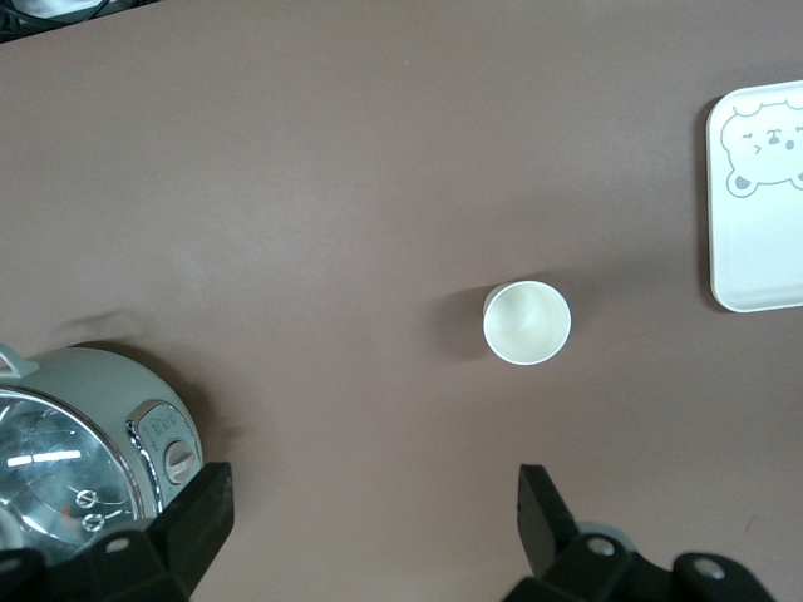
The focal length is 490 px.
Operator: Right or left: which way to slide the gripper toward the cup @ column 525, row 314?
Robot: It's right for the cup @ column 525, row 314.
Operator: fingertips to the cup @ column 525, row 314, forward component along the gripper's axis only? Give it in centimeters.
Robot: About 35.7 cm, forward only.
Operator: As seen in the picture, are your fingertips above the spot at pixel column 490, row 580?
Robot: Yes.
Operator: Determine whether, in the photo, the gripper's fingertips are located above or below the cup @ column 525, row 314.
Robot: The gripper's fingertips appear below the cup @ column 525, row 314 in the photo.
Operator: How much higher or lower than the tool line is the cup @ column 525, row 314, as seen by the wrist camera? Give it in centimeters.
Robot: Around 2.3 cm up, I think.
